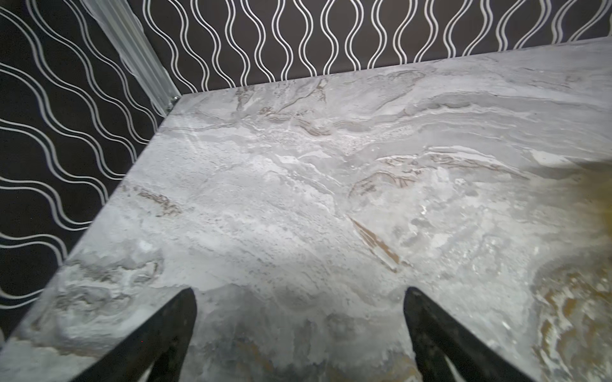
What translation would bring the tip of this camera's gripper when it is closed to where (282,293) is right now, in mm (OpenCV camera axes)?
(-15, 26, 66)

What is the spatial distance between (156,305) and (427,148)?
11.21 inches

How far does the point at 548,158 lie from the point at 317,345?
25.8cm

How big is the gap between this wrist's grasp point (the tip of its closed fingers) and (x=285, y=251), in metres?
0.087

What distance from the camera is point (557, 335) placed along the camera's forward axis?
0.123 metres

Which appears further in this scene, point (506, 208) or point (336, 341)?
point (506, 208)

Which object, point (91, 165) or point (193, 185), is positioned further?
point (91, 165)

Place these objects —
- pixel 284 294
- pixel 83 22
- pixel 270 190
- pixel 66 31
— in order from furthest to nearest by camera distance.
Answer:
pixel 83 22 → pixel 66 31 → pixel 270 190 → pixel 284 294

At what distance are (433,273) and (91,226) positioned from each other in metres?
0.331

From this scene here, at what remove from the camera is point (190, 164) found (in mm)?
271

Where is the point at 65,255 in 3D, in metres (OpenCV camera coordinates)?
(-0.288, 0.081, 0.259)

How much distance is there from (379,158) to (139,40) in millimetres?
436

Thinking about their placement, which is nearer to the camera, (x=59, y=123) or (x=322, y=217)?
(x=322, y=217)

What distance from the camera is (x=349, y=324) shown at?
14.2 cm

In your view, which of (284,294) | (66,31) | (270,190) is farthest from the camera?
(66,31)

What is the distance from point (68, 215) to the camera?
265mm

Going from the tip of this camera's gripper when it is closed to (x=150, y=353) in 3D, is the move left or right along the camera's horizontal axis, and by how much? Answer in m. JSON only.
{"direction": "left", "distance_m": 0.048}

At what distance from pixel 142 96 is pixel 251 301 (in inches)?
16.49

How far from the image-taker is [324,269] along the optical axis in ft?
0.545

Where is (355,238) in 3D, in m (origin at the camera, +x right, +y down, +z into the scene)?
(0.044, 0.042, 0.178)

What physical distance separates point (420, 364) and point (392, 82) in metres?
0.330

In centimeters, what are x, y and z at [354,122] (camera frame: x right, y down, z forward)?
(6.7, -7.5, 27.7)

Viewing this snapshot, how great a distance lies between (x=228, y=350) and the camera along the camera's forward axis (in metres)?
0.143

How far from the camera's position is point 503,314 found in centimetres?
13.3

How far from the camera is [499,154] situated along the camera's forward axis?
0.211 meters

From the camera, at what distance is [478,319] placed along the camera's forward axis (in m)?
0.133

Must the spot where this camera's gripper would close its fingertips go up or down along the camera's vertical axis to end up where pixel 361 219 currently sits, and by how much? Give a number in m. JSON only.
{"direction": "up", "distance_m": 0.021}
